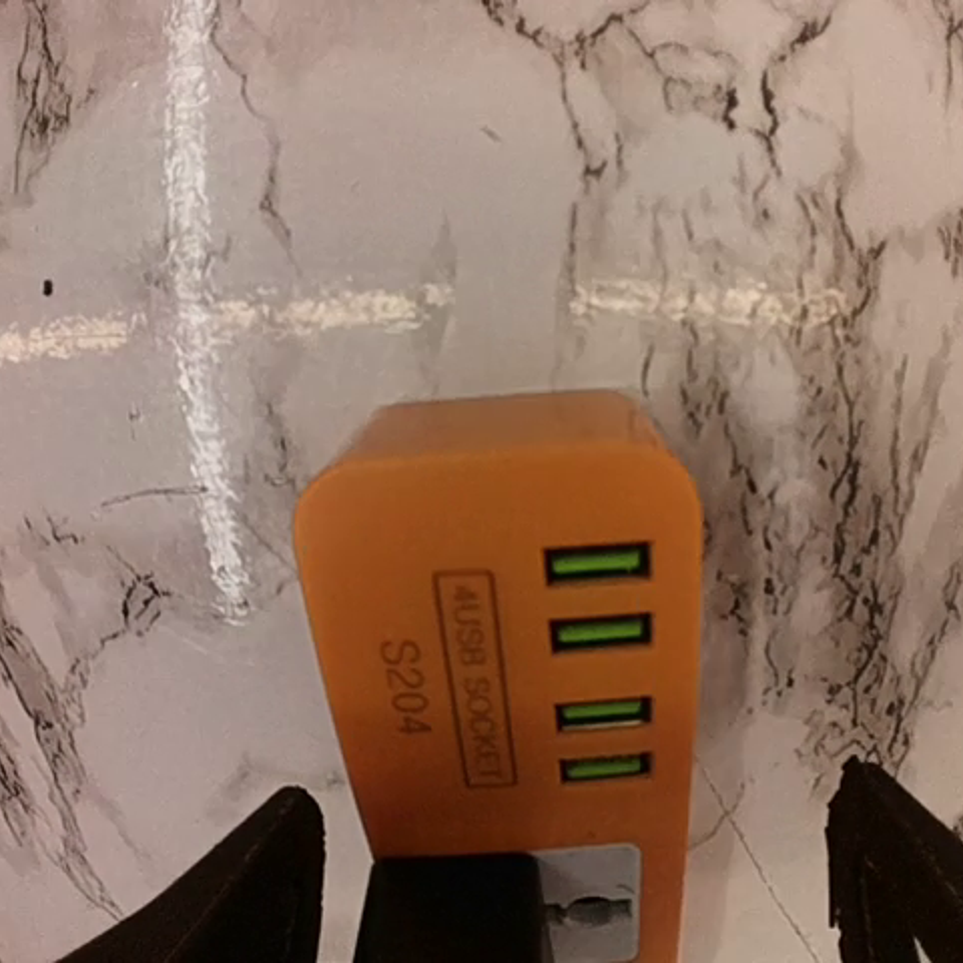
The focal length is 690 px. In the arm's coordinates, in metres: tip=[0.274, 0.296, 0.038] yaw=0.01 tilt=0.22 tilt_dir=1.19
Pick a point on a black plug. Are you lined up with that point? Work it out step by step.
Black plug: pixel (446, 907)
Spot straight below the gripper: (567, 827)
Offset right in the image: about -0.018 m
Offset up in the image: about -0.005 m
Image right, in the arm's axes = (cos(yaw), sin(yaw)) = (cos(0.01), sin(0.01)) = (1.000, 0.010)
Image up, in the arm's axes = (-sin(yaw), cos(yaw)) = (-0.010, 1.000)
Move = offset right * image right + offset up * image up = -0.018 * (1.000, 0.010) + (-0.005) * (-0.010, 1.000) = (-0.018, -0.005) m
Target = tip + move = (0.274, 0.296) + (-0.018, -0.005) = (0.256, 0.291) m
Length of the move = sqrt((-0.018)^2 + (-0.005)^2) = 0.019 m
Lined up (within 0.02 m)? 0.019 < 0.02, so yes
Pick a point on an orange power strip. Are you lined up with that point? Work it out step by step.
Orange power strip: pixel (496, 622)
Spot straight below the gripper: (567, 827)
Offset right in the image: about -0.009 m
Offset up in the image: about 0.037 m
Image right, in the arm's axes = (cos(yaw), sin(yaw)) = (cos(0.01), sin(0.01)) = (1.000, 0.010)
Image up, in the arm's axes = (-sin(yaw), cos(yaw)) = (-0.010, 1.000)
Move = offset right * image right + offset up * image up = -0.009 * (1.000, 0.010) + 0.037 * (-0.010, 1.000) = (-0.009, 0.037) m
Target = tip + move = (0.274, 0.296) + (-0.009, 0.037) = (0.265, 0.333) m
Length of the move = sqrt((-0.009)^2 + 0.037^2) = 0.038 m
Lined up (within 0.02 m)? 0.038 >= 0.02, so no
